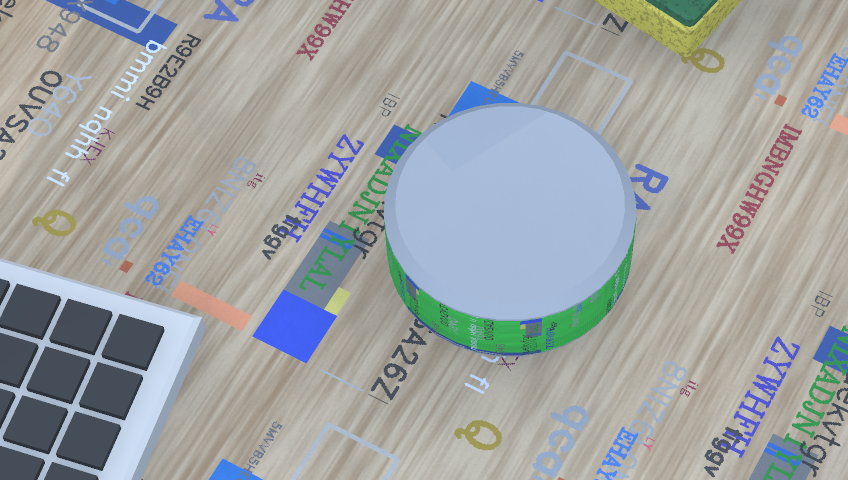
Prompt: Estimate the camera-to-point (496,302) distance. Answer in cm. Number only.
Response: 69.8

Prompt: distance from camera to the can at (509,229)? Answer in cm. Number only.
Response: 71.1

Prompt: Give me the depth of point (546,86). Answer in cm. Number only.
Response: 78.1

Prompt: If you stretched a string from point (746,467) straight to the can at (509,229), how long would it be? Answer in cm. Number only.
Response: 11.1

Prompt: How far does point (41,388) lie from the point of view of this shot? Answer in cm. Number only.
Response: 70.7

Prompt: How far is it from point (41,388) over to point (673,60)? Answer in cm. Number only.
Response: 25.9

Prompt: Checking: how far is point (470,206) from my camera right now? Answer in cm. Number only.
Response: 71.6

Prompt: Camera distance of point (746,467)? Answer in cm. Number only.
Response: 70.4

